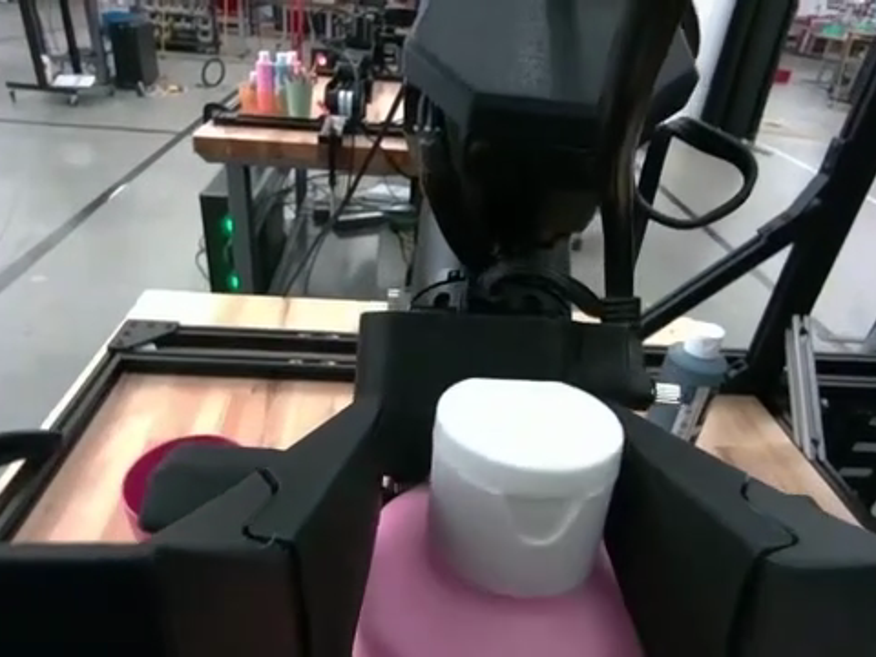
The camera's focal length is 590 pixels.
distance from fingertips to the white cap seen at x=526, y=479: 3.1 centimeters
